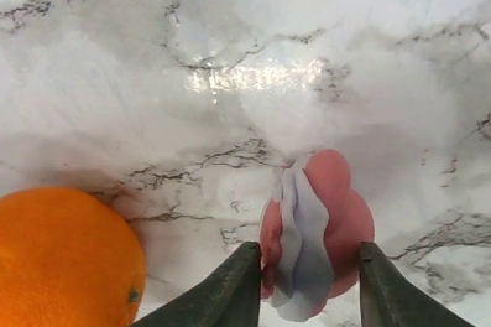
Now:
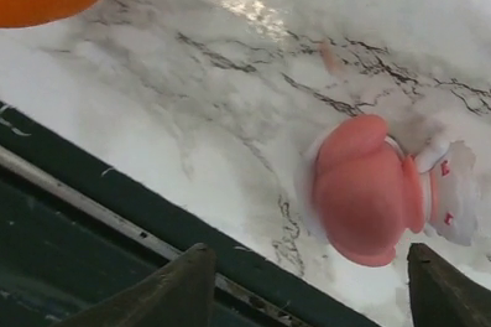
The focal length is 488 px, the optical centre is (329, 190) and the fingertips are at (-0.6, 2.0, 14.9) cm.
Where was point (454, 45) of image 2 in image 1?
[185, 134]
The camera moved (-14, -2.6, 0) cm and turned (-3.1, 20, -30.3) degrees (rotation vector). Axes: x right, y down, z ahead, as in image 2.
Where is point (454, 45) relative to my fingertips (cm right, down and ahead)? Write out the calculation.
Same point in image 1: (185, 134)
Lens distortion: small
With the camera's turn undone = (185, 134) rotated by (3.1, -20, 30.3) degrees = (44, -31)
Disparity in x = 44 - 454 = -410 px
Pixels from centre = 44 - 329 = -285 px
Depth = (focal length × move right - pixels from centre × move ahead) / disparity = (488 × (-14) - (-285) × 0) / (-410) = (-6832 - 0) / (-410) = -6832 / (-410) = 16.7 cm
Right of the camera = (x - centre x) × depth / focal length = (454 - 329) × 16.7 / 488 = 4.3 cm
Down from the camera = (y - centre y) × depth / focal length = (45 - 190) × 16.7 / 488 = -5.0 cm
From the fingertips = (right, down, depth) - fingertips = (4.3, -5.0, 16.7) - (-0.6, 2.0, 14.9) = (4.9, -7.0, 1.8) cm
Would the fingertips close on that exact spot? no
